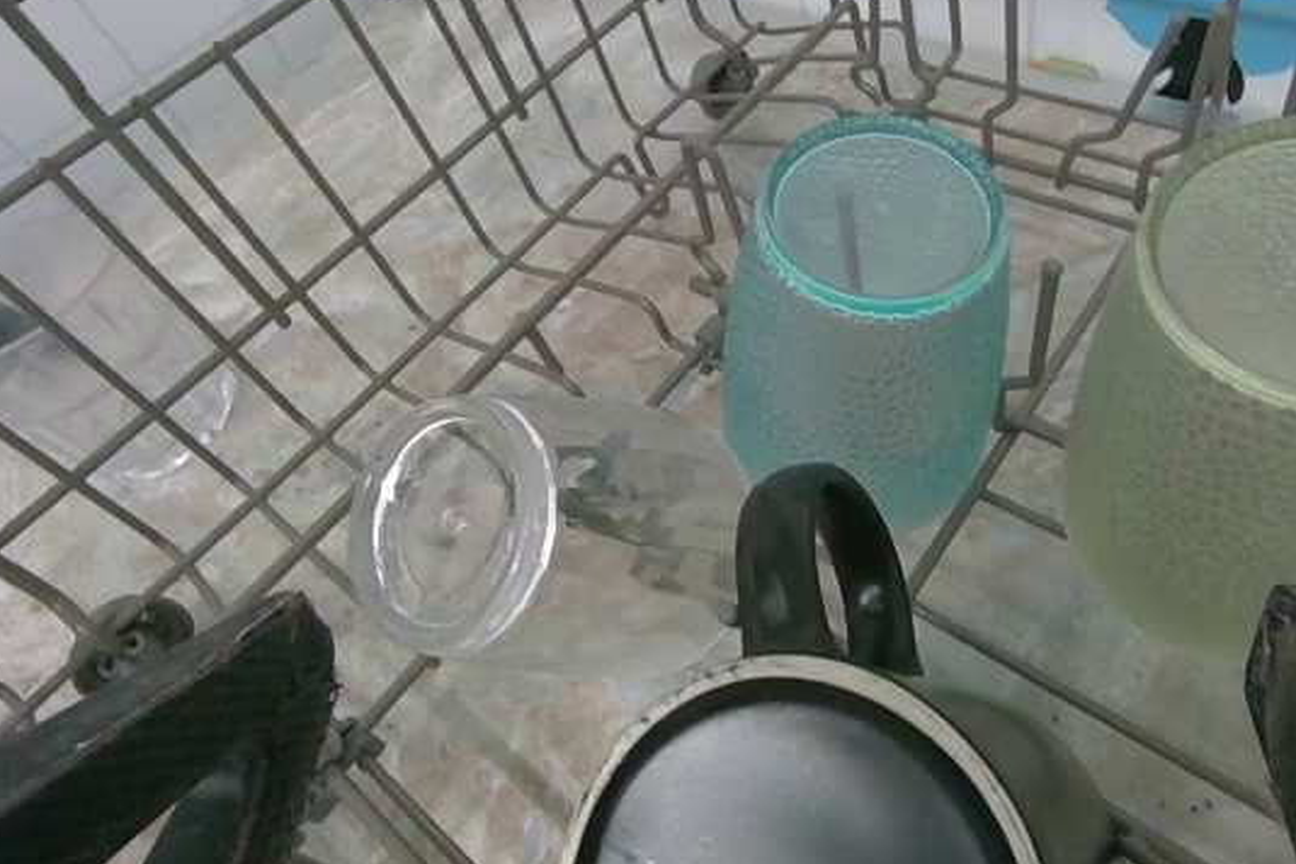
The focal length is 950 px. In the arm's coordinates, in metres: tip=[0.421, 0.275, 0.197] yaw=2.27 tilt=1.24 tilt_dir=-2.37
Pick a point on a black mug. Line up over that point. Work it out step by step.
Black mug: at (809, 756)
Spot straight below the gripper: (870, 815)
Gap right in the picture ≈ -0.009 m
Gap up in the picture ≈ 0.008 m
Picture right, in the arm's axes = (cos(yaw), sin(yaw)) = (cos(2.27), sin(2.27)) = (-0.644, 0.765)
Picture up, in the arm's axes = (-sin(yaw), cos(yaw)) = (-0.765, -0.644)
Move = gap right × picture right + gap up × picture up = -0.009 × (-0.644, 0.765) + 0.008 × (-0.765, -0.644) = (0.000, -0.012) m
New position = tip + move = (0.421, 0.275) + (0.000, -0.012) = (0.421, 0.263) m
Distance to move = √(0.000² + (-0.012)²) = 0.012 m
Already lined up (within 0.02 m)? 0.012 < 0.02, so yes
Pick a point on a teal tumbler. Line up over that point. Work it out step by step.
Teal tumbler: at (867, 324)
Spot straight below the gripper: (870, 815)
Gap right in the picture ≈ 0.006 m
Gap up in the picture ≈ 0.088 m
Picture right, in the arm's axes = (cos(yaw), sin(yaw)) = (cos(2.27), sin(2.27)) = (-0.644, 0.765)
Picture up, in the arm's axes = (-sin(yaw), cos(yaw)) = (-0.765, -0.644)
Move = gap right × picture right + gap up × picture up = 0.006 × (-0.644, 0.765) + 0.088 × (-0.765, -0.644) = (-0.071, -0.052) m
New position = tip + move = (0.421, 0.275) + (-0.071, -0.052) = (0.350, 0.223) m
Distance to move = √((-0.071)² + (-0.052)²) = 0.088 m
Already lined up (within 0.02 m)? 0.088 ≥ 0.02, so no
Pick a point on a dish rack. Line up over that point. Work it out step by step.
Dish rack: at (1078, 158)
Spot straight below the gripper: (870, 815)
Gap right in the picture ≈ 0.091 m
Gap up in the picture ≈ 0.290 m
Picture right, in the arm's axes = (cos(yaw), sin(yaw)) = (cos(2.27), sin(2.27)) = (-0.644, 0.765)
Picture up, in the arm's axes = (-sin(yaw), cos(yaw)) = (-0.765, -0.644)
Move = gap right × picture right + gap up × picture up = 0.091 × (-0.644, 0.765) + 0.290 × (-0.765, -0.644) = (-0.280, -0.117) m
New position = tip + move = (0.421, 0.275) + (-0.280, -0.117) = (0.141, 0.158) m
Distance to move = √((-0.280)² + (-0.117)²) = 0.303 m
Already lined up (within 0.02 m)? 0.303 ≥ 0.02, so no
